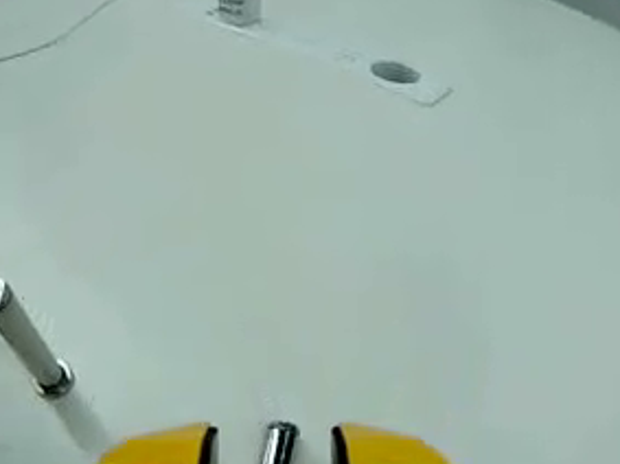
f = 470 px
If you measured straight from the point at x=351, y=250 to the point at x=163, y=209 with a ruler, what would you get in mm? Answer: 97 mm.
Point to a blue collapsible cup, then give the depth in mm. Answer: Not in view.
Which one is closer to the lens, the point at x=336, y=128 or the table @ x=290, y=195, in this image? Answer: The table @ x=290, y=195.
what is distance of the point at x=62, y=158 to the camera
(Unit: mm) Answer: 251 mm.
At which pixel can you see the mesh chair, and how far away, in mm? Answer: No mesh chair in view.
